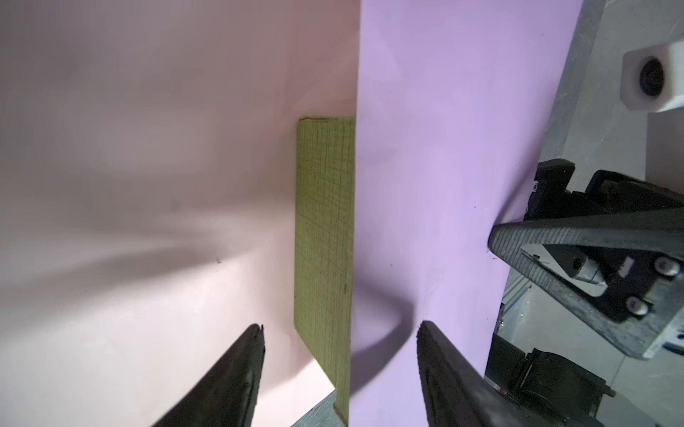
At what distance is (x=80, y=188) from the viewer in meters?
0.084

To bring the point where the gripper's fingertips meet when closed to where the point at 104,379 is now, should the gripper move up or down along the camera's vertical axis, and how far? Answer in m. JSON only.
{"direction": "down", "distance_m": 0.020}

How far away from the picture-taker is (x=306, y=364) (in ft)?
0.583

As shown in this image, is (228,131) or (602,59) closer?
(228,131)

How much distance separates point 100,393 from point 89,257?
6.0 cm

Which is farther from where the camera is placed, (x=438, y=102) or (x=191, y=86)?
(x=191, y=86)

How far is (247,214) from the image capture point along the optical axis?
0.122m

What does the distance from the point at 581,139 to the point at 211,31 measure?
68.6 centimetres

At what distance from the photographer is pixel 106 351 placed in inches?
3.96

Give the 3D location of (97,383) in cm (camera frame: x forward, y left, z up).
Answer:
(10.2, 10.4, -7.2)

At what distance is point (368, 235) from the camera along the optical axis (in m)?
0.071

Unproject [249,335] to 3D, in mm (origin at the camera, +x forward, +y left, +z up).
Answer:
(83, 32, -43)

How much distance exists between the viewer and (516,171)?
0.128m

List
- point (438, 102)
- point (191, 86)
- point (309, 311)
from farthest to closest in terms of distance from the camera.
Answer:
point (309, 311) > point (191, 86) > point (438, 102)

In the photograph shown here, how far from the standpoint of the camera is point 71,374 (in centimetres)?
9.5

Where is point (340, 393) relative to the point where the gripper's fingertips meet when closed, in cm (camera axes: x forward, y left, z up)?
(-0.2, 0.0, -1.8)

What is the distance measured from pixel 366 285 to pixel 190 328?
0.326 feet

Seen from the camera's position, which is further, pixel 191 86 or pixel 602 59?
pixel 602 59

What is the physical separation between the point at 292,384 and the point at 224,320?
0.082 metres

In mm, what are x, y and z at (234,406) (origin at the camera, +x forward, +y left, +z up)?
(72, 32, -58)

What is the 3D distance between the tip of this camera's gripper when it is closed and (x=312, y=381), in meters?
0.124

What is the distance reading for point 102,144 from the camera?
3.31 inches

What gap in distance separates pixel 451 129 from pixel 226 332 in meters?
0.144

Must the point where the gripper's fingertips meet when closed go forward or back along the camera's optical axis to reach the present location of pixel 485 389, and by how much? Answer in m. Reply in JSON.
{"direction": "back", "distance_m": 0.033}

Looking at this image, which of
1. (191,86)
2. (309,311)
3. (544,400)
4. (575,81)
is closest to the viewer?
(191,86)

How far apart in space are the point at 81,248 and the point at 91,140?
0.038 meters

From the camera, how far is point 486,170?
10.6 cm
